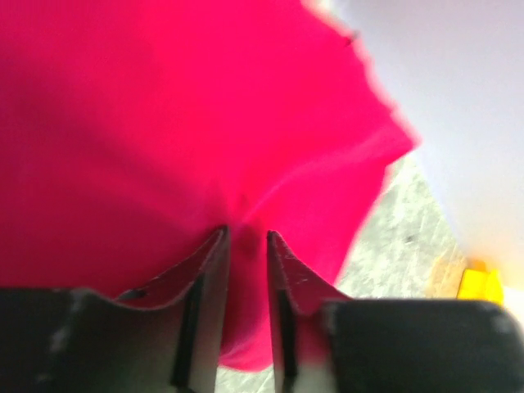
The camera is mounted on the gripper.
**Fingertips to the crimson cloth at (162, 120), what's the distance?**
Looks like 6.4 centimeters.

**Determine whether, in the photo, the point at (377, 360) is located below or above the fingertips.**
In the photo, the point at (377, 360) is below the fingertips.

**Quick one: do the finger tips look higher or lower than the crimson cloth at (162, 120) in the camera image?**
In the camera image, the finger tips appear lower than the crimson cloth at (162, 120).

